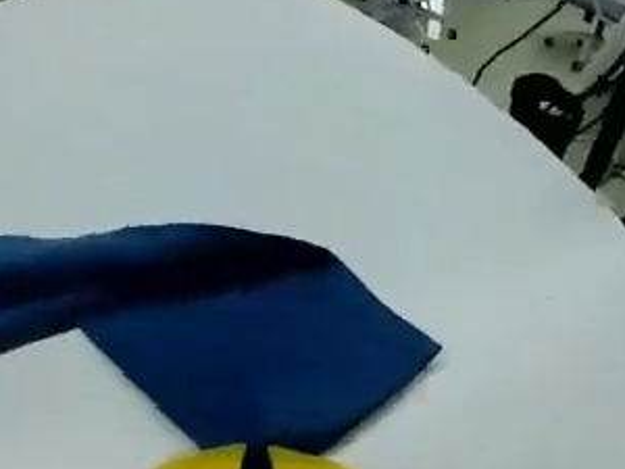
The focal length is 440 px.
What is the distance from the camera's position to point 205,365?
5.77 inches

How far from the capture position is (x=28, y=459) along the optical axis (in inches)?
4.78

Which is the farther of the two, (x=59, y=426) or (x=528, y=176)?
(x=528, y=176)

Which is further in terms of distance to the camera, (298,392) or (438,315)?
(438,315)

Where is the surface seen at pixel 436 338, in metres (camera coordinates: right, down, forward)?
(0.049, 0.040, 0.162)

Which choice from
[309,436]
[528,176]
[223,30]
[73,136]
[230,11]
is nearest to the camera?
[309,436]

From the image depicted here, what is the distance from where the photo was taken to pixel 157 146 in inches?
9.67

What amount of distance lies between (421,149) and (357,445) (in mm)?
165

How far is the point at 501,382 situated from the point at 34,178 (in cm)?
27.2

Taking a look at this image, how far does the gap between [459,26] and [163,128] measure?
262.7cm

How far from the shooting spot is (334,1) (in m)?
0.42

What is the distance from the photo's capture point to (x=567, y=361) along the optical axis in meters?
0.15

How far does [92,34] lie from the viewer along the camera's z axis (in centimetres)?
39.3

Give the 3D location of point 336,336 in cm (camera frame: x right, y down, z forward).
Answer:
(0.9, 3.7, 15.9)

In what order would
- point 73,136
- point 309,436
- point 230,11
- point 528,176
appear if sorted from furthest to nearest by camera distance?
1. point 230,11
2. point 73,136
3. point 528,176
4. point 309,436

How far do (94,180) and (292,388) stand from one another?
0.17 meters

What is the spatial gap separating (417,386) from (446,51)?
7.564 feet

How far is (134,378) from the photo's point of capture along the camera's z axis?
5.70 inches

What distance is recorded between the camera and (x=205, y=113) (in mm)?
269

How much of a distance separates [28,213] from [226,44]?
219mm

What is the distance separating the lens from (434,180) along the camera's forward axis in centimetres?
22.3

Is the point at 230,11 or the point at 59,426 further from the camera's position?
the point at 230,11

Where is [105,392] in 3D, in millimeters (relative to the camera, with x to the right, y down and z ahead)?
(-76, 60, 144)
